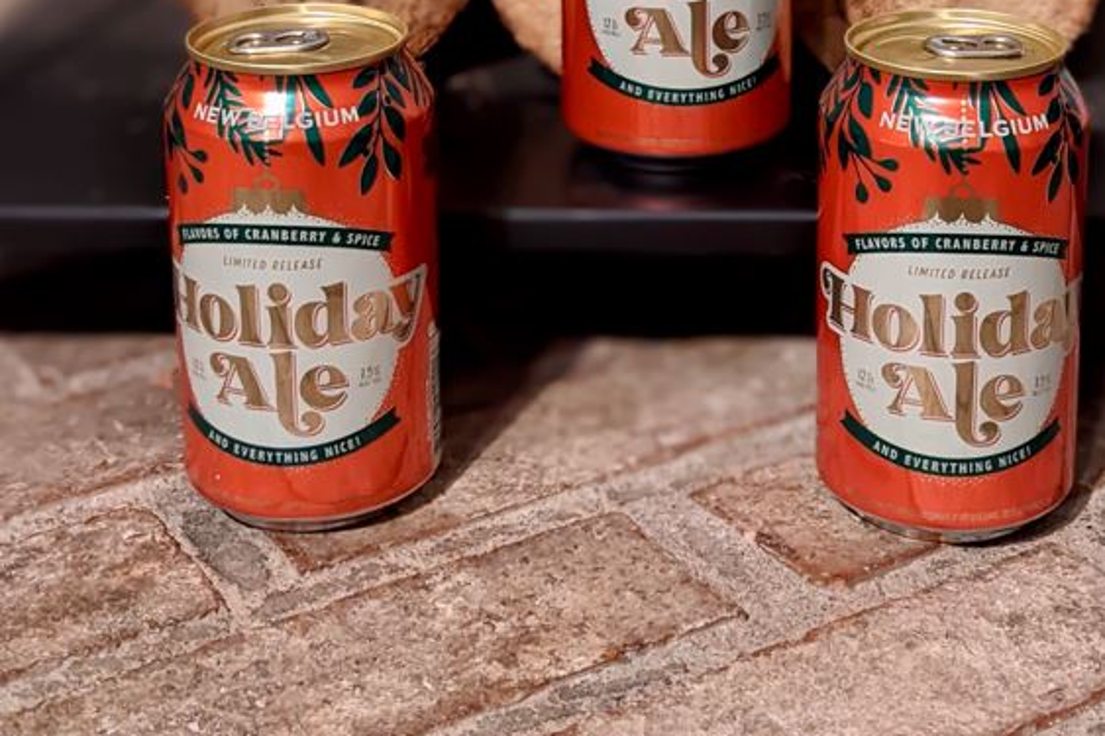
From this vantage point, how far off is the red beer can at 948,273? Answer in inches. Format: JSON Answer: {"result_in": 29.6}
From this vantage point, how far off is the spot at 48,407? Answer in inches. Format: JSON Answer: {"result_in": 33.4}
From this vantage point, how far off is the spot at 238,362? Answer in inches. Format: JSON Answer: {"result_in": 30.2}
